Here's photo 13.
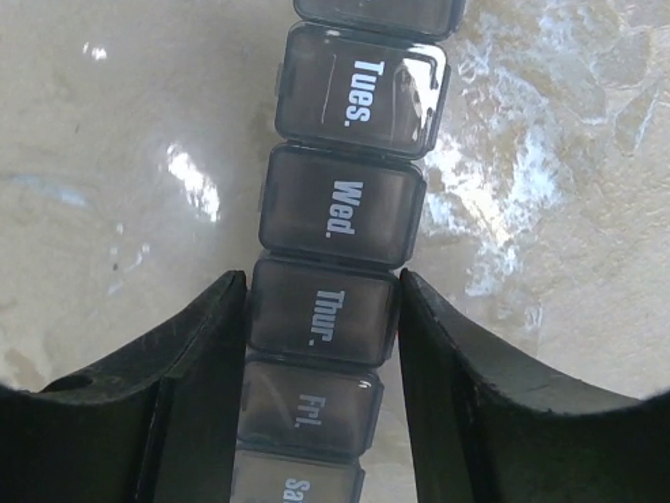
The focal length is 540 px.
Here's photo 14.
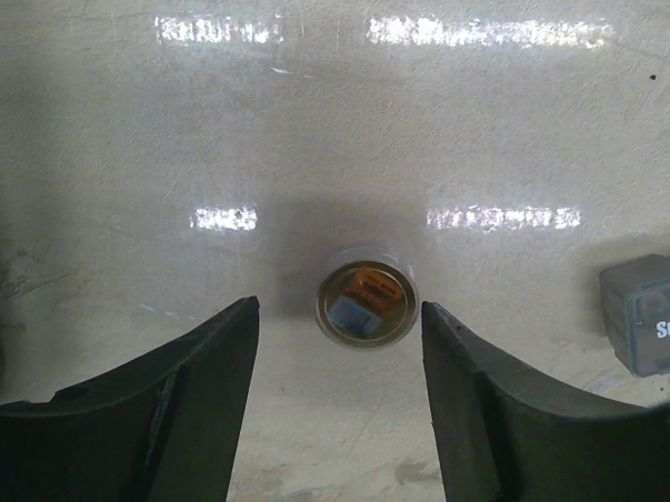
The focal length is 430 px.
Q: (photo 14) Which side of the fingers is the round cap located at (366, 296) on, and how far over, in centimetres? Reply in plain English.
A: My estimate is 1.0 cm to the right.
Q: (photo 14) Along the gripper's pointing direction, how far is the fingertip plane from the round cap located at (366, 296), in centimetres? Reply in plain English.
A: 0.8 cm from the fingertips.
